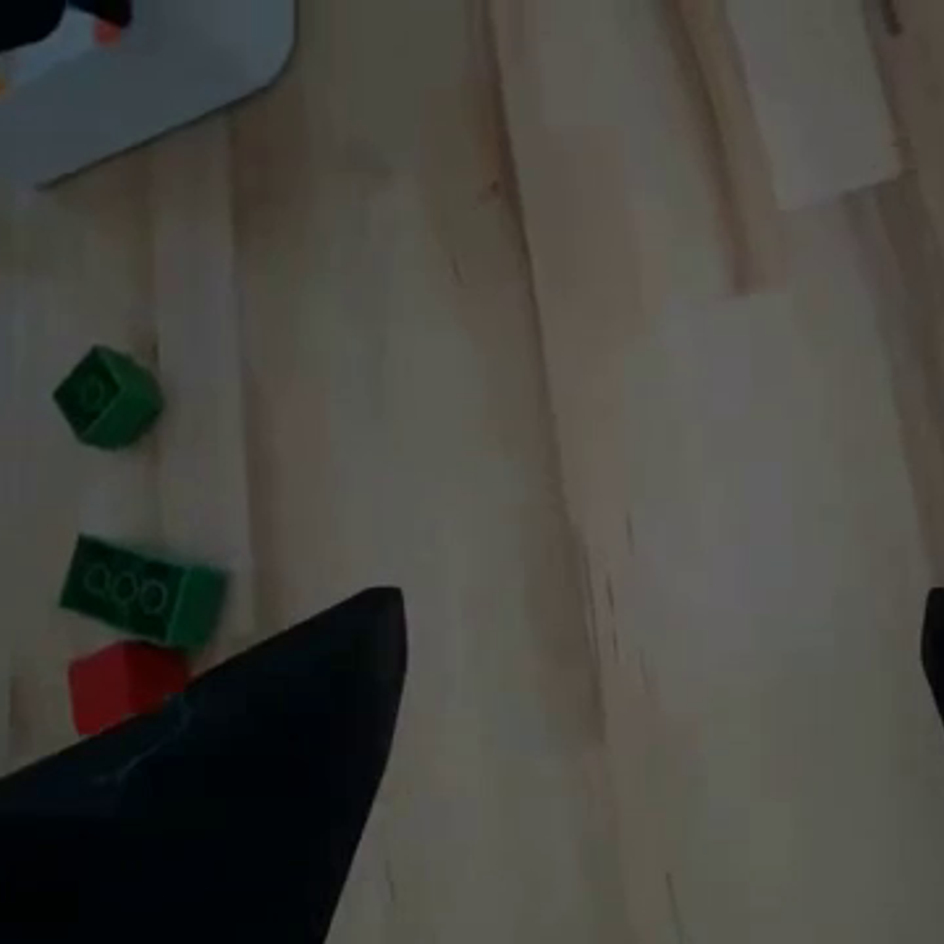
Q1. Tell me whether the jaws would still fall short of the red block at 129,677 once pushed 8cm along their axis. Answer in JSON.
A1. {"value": true}

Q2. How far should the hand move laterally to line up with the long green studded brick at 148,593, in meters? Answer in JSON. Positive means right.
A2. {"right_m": -0.185}

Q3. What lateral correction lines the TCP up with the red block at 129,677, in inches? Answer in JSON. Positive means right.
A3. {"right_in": -7.3}

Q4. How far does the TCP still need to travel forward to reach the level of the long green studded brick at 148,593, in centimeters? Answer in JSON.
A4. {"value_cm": 19.7}

